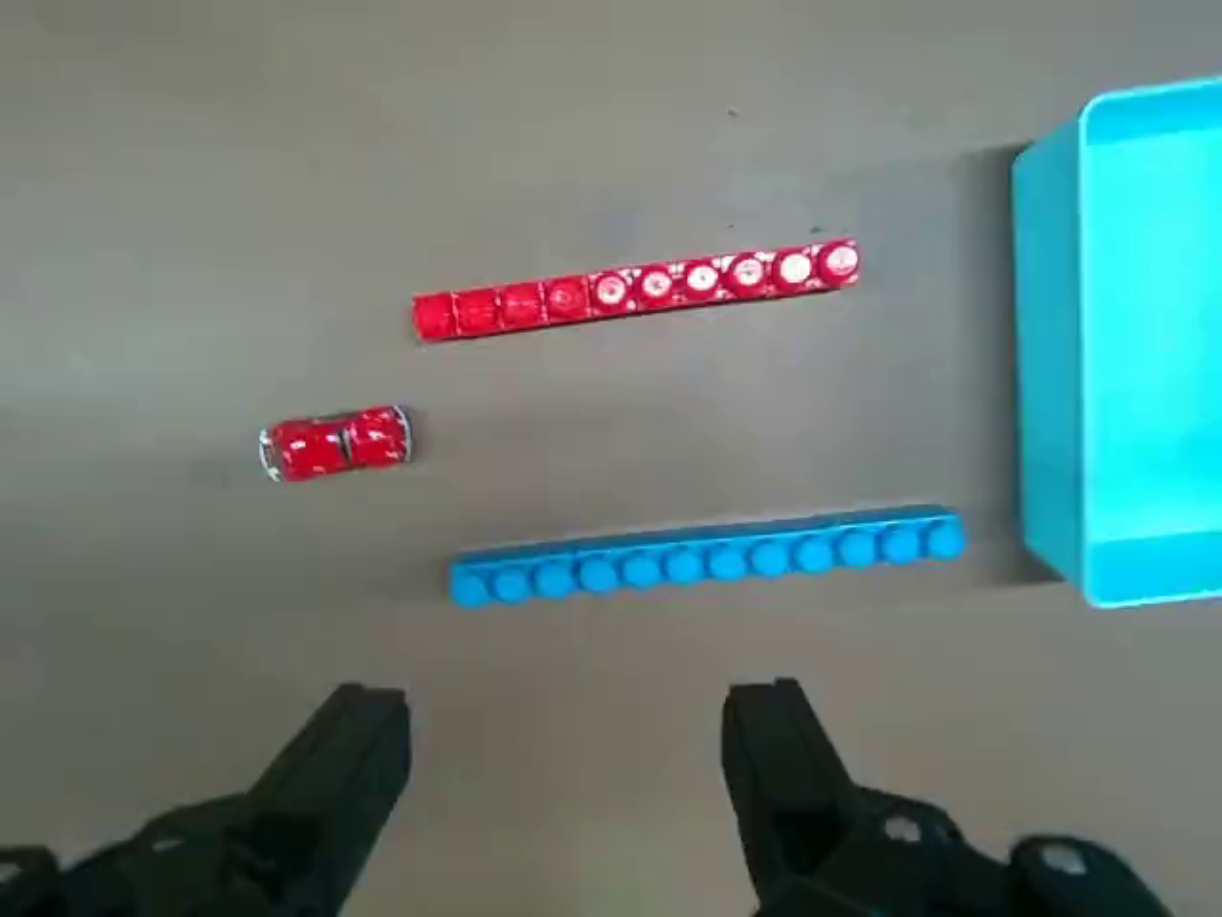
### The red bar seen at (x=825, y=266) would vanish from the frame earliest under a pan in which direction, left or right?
left

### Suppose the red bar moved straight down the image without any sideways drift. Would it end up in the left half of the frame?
no

